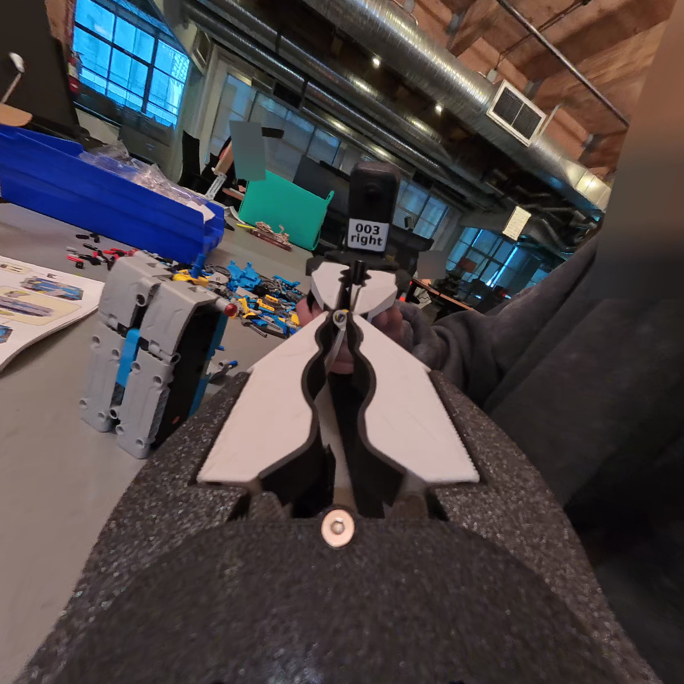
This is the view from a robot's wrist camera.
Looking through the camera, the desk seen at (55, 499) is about 5.8 inches away.
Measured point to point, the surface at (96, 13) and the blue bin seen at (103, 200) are 273.4 inches apart.
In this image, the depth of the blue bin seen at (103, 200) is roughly 17.8 inches.
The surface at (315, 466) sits 2.9 inches from the camera.
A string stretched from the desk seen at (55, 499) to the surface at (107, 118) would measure 248.3 inches.
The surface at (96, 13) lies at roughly 170.1 inches from the camera.
